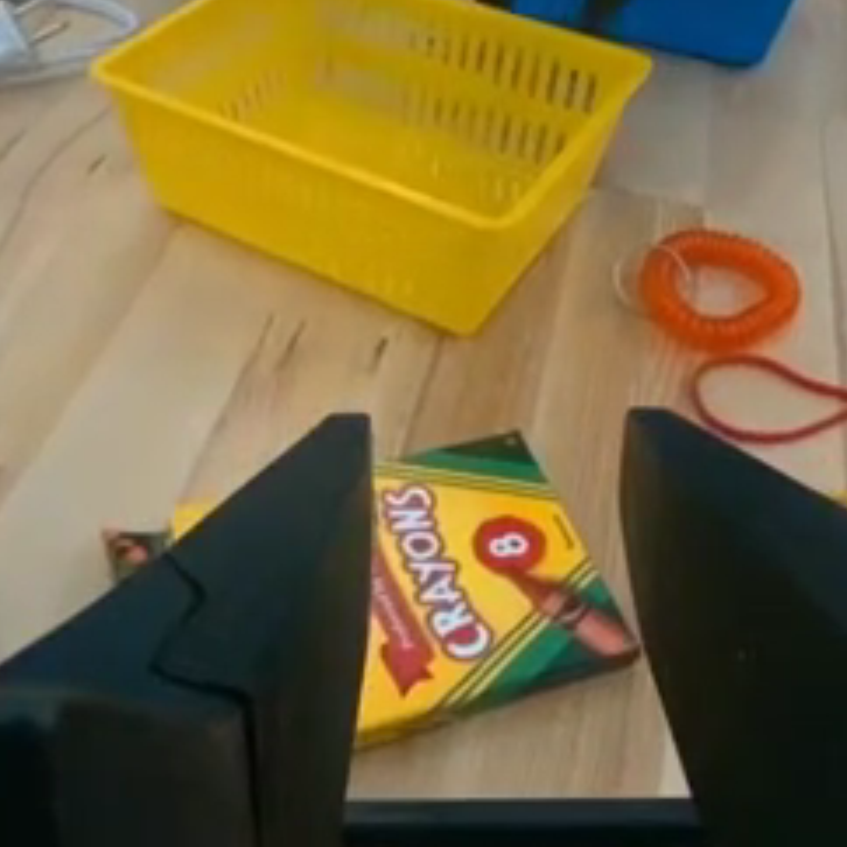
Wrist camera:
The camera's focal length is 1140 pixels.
Checking the blue bin seen at (705, 8) against the orange coil, the one with less depth is the orange coil.
The range from the camera to the yellow bin seen at (372, 124) is 0.439 m.
The width across the orange coil works out to 0.050 m.
The distance from the orange coil seen at (698, 250) to the blue bin seen at (705, 8) is 0.141 m.
